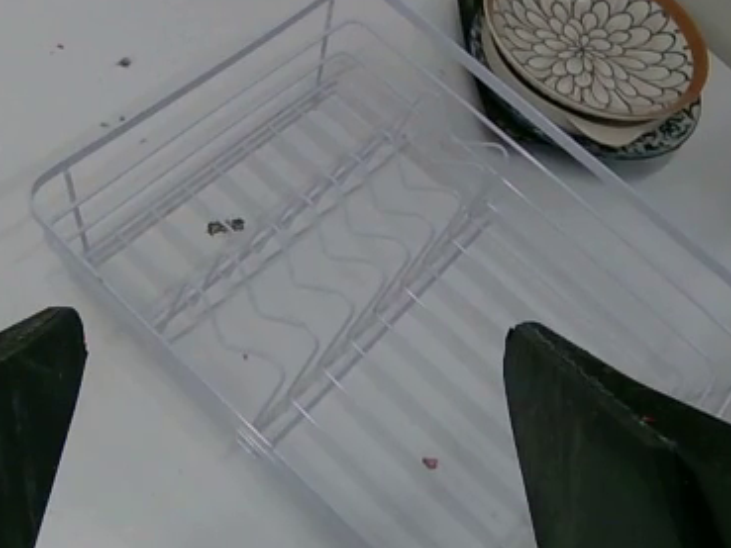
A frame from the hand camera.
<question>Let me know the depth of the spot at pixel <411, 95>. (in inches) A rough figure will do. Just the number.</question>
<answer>27</answer>
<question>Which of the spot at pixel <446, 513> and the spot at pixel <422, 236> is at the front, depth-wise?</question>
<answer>spot at pixel <446, 513></answer>
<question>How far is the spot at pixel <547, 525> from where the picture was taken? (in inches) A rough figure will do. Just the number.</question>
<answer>5</answer>
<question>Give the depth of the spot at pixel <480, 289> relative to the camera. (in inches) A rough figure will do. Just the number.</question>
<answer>24</answer>
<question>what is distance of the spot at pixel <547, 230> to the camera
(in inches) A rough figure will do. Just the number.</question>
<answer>26</answer>
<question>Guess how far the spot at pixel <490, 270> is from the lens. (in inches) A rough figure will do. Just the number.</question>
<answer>24</answer>
